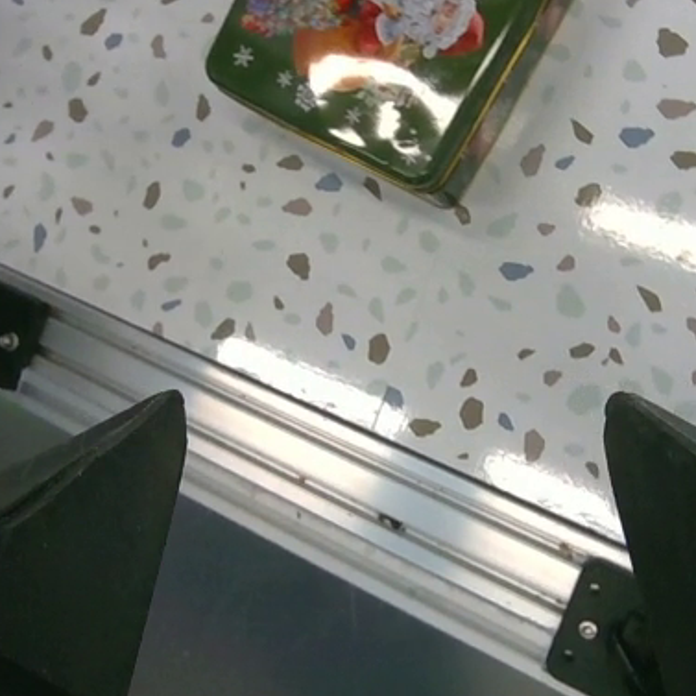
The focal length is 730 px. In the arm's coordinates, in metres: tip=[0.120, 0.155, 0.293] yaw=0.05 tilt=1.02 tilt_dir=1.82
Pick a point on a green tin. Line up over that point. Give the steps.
Green tin: pixel (399, 8)
Where the gripper would land: (550, 407)
Offset right in the picture ≈ -0.067 m
Offset up in the picture ≈ 0.216 m
Picture right, in the arm's axes = (cos(yaw), sin(yaw)) = (cos(0.05), sin(0.05)) = (0.999, 0.050)
Picture up, in the arm's axes = (-sin(yaw), cos(yaw)) = (-0.050, 0.999)
Move = offset right × picture right + offset up × picture up = -0.067 × (0.999, 0.050) + 0.216 × (-0.050, 0.999) = (-0.078, 0.212) m
Goal = tip + move = (0.120, 0.155) + (-0.078, 0.212) = (0.042, 0.367) m
Distance to move = √((-0.078)² + 0.212²) = 0.226 m
Lined up before the move (within 0.02 m)? 0.226 ≥ 0.02, so no
